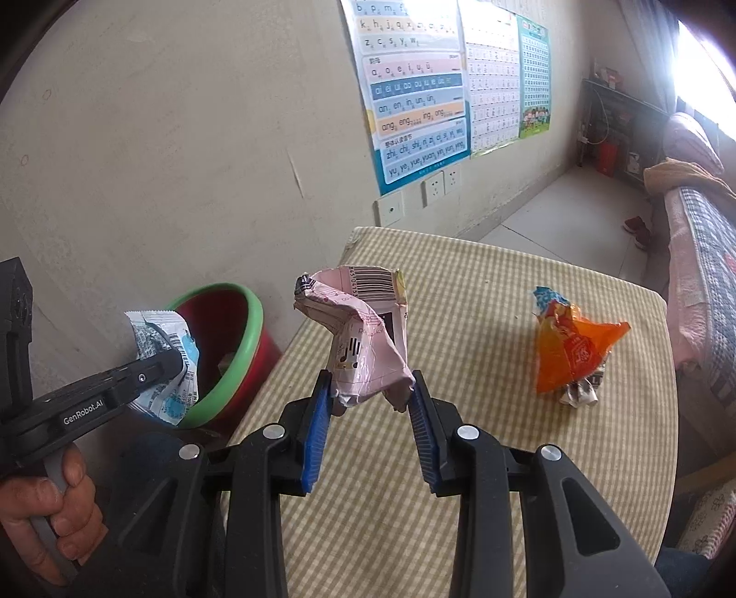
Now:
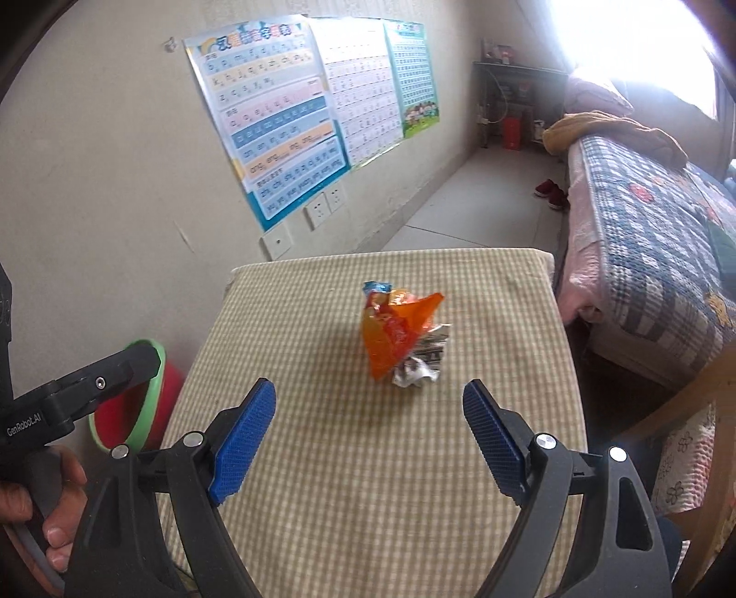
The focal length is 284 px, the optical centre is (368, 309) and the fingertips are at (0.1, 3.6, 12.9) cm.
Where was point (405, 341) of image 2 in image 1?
[588, 361]
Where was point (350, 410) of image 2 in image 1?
[511, 421]
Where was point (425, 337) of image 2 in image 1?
[602, 361]
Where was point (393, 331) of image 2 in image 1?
[573, 348]
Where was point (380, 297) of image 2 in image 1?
[560, 308]
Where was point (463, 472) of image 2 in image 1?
[612, 497]
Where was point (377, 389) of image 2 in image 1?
[538, 403]
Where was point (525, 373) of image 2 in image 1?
[649, 411]
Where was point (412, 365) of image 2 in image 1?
[585, 386]
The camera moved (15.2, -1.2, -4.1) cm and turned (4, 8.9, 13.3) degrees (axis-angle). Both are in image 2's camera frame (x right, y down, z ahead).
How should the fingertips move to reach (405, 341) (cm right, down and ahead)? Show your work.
Same point in image 1: (588, 361)
Lens distortion: too large to triangulate
Depth by eye ≈ 28.1 cm
Right of the camera = (x - centre x) * depth / focal length = (405 - 368) * 28.1 / 284 = 3.7 cm
Down from the camera = (y - centre y) * depth / focal length = (341 - 309) * 28.1 / 284 = 3.2 cm
Offset = (right, down, depth) - fingertips = (3.7, 3.2, 28.1) - (0.1, 3.6, 12.9) = (3.6, -0.4, 15.2) cm
Between the fingers? no
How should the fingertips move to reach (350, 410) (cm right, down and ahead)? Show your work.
Same point in image 1: (511, 421)
Lens distortion: too large to triangulate
Depth by eye ≈ 30.2 cm
Right of the camera ≈ -2.0 cm
Down from the camera ≈ 11.2 cm
Offset = (right, down, depth) - fingertips = (-2.0, 11.2, 30.2) - (0.1, 3.6, 12.9) = (-2.1, 7.6, 17.3) cm
Between the fingers? no
